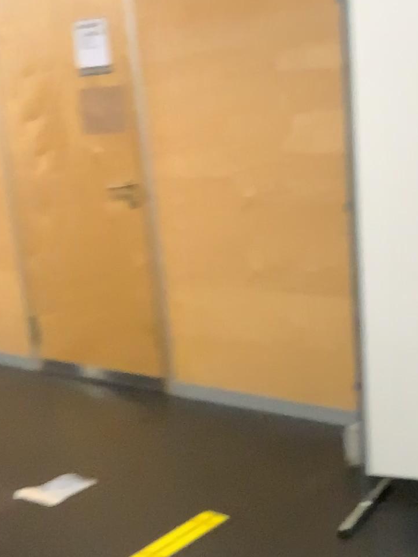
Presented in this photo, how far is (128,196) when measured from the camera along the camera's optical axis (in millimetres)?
4426

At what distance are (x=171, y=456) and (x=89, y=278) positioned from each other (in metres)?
1.22

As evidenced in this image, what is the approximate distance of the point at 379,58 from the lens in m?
2.75

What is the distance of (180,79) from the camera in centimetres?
415

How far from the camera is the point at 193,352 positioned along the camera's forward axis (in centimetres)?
441

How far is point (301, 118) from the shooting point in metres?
3.84

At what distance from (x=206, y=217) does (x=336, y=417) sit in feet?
3.50

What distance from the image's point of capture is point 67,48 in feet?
14.4

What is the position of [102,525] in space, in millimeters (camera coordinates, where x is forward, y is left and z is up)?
(3184, 373, -862)

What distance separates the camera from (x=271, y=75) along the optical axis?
12.6ft

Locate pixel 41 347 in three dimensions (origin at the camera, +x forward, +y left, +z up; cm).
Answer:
(491, 88, -37)

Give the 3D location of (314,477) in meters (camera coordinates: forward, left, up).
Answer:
(3.42, -0.40, -0.75)

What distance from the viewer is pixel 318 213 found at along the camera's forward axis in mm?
3883

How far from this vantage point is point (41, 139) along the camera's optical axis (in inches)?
184
